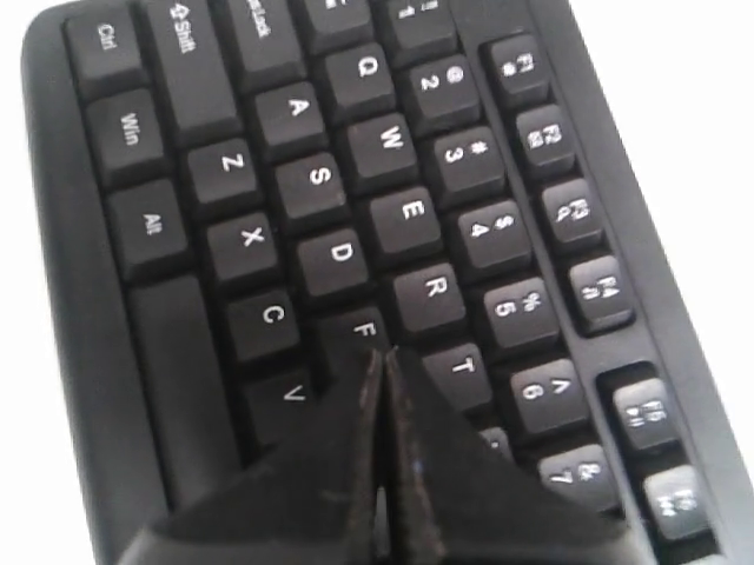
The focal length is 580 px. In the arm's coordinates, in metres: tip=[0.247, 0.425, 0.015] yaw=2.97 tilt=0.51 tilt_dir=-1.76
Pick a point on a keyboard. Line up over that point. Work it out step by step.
Keyboard: at (284, 187)
Where the gripper would land: (381, 416)
Error right in the image ≈ -0.023 m
Error up in the image ≈ 0.053 m
Image right, in the arm's axes = (cos(yaw), sin(yaw)) = (cos(2.97), sin(2.97)) = (-0.985, 0.171)
Image up, in the arm's axes = (-sin(yaw), cos(yaw)) = (-0.171, -0.985)
Move = error right × image right + error up × image up = -0.023 × (-0.985, 0.171) + 0.053 × (-0.171, -0.985) = (0.014, -0.056) m
Target = tip + move = (0.247, 0.425) + (0.014, -0.056) = (0.261, 0.369) m
Length of the move = √(0.014² + (-0.056)²) = 0.058 m
Lined up to begin with (within 0.02 m)? 0.058 ≥ 0.02, so no
